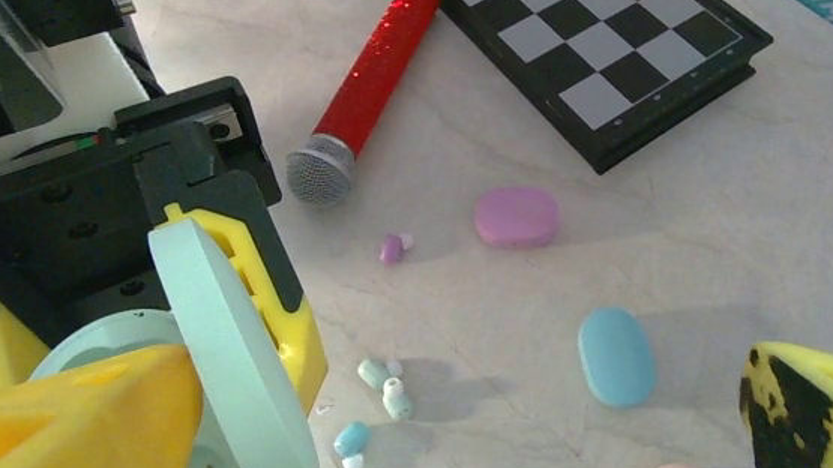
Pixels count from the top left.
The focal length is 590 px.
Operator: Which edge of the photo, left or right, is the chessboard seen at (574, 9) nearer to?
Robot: right
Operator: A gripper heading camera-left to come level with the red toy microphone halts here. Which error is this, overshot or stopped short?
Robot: stopped short
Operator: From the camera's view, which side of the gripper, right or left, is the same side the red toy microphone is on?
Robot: left
